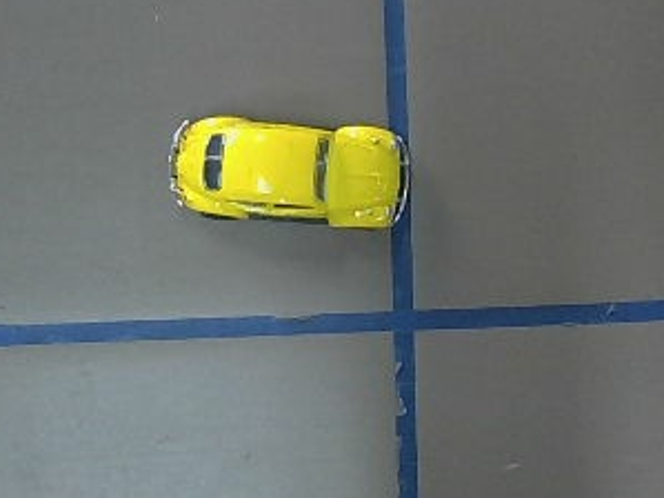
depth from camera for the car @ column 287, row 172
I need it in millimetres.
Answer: 466 millimetres.
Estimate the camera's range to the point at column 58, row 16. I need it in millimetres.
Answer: 503 millimetres.
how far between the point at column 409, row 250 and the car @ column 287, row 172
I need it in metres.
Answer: 0.078 metres.
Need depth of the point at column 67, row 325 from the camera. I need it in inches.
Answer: 19.7 inches.
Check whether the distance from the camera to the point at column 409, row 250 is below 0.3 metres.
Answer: No.
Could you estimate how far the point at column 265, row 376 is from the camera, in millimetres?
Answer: 502 millimetres.
